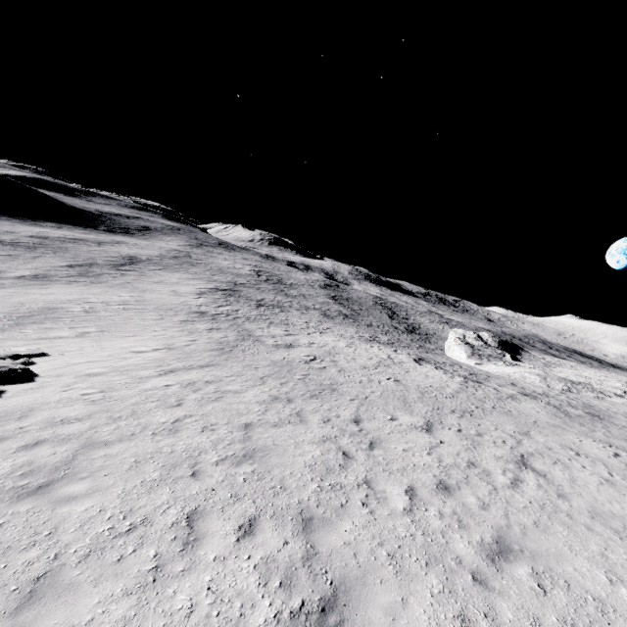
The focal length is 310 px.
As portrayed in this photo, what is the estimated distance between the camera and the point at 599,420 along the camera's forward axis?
18719mm

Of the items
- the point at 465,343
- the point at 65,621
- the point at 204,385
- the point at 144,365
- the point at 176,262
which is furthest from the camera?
the point at 176,262

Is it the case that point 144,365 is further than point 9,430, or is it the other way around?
point 144,365

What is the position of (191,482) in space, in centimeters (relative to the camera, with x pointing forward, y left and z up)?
(691, 269, -373)

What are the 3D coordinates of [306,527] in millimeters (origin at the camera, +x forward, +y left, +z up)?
(6039, 142, -4124)

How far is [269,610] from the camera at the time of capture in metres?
4.42

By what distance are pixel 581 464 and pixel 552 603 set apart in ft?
26.9

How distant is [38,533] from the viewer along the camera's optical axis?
5219mm

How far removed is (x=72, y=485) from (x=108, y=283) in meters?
41.5

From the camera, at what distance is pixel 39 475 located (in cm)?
658

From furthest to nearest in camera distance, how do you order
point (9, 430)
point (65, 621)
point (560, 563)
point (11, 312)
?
point (11, 312) > point (9, 430) > point (560, 563) > point (65, 621)

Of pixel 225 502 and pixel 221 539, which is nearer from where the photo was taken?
pixel 221 539

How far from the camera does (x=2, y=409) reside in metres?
9.38

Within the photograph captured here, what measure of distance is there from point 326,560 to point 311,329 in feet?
105

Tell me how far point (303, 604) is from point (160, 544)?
8.40 feet

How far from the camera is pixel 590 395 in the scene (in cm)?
3350

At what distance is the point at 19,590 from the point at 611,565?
33.7 ft

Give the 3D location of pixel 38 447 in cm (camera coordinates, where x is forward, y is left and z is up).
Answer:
(754, 661, -322)

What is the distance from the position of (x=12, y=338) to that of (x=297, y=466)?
2022cm

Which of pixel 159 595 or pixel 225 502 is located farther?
pixel 225 502

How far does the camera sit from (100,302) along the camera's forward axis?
3195 centimetres

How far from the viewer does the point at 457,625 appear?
4590 millimetres

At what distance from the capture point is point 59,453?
741 centimetres
